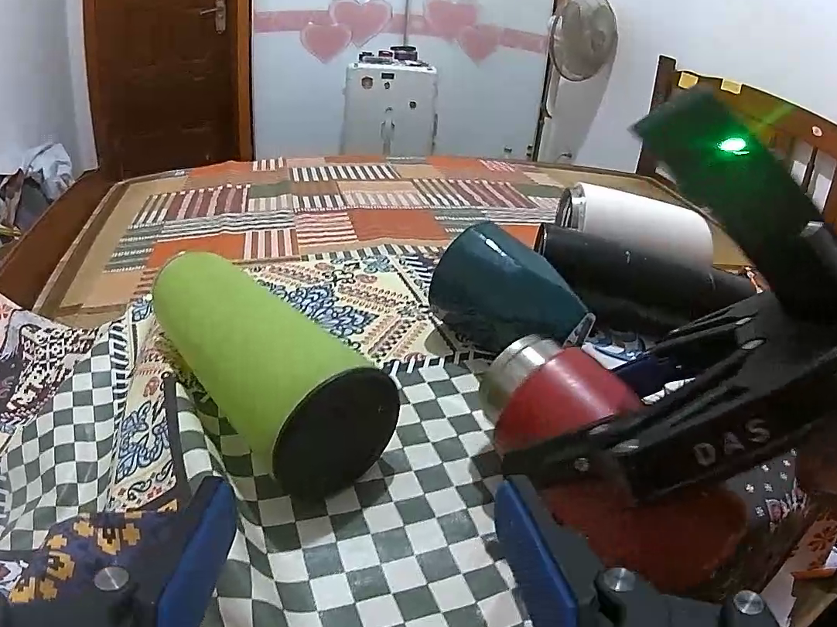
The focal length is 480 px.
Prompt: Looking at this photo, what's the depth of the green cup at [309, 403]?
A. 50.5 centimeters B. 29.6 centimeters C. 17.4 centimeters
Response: C

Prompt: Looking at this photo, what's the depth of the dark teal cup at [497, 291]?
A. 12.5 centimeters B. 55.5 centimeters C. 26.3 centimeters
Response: C

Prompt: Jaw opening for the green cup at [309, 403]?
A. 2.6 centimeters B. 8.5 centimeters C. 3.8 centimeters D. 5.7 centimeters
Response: D

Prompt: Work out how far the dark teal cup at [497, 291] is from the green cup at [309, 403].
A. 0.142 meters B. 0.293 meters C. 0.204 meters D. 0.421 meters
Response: A

